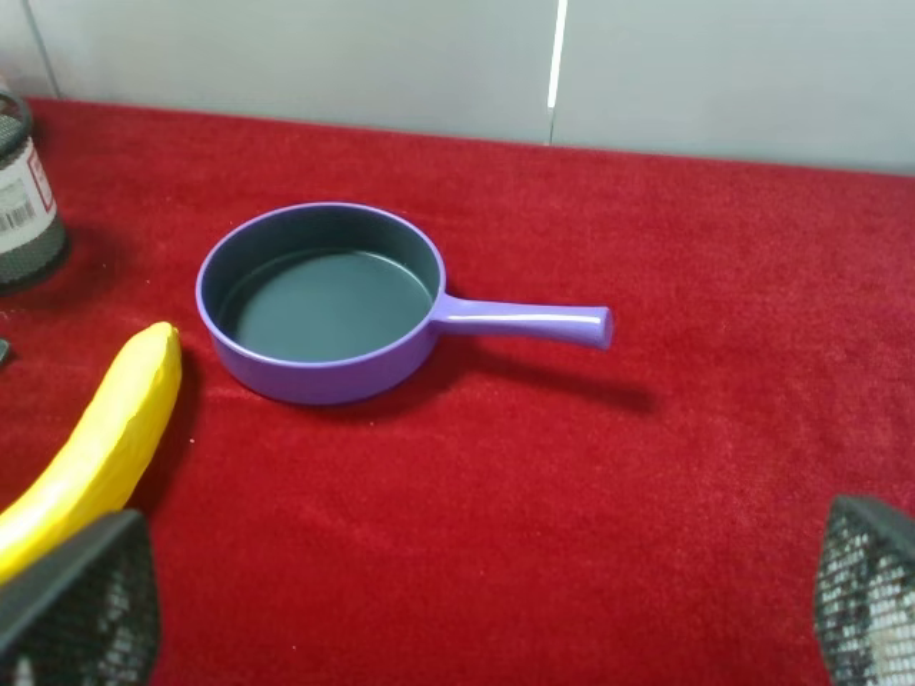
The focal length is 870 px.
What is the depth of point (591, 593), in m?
0.42
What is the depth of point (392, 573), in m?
0.42
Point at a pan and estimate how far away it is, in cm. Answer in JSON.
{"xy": [325, 303], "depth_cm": 54.8}
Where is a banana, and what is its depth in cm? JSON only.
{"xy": [90, 478], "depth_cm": 41.4}
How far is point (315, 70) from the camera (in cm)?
70.3
